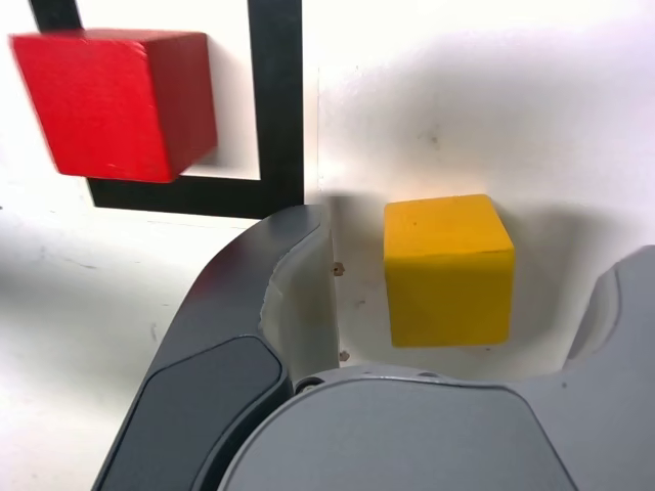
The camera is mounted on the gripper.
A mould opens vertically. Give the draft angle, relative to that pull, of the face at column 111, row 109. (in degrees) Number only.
88
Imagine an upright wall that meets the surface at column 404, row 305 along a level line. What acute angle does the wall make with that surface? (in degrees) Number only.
87
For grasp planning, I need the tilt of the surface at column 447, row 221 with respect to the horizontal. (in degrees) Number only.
90
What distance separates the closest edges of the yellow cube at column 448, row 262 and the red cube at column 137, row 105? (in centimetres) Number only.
6.9
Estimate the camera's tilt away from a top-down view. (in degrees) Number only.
32
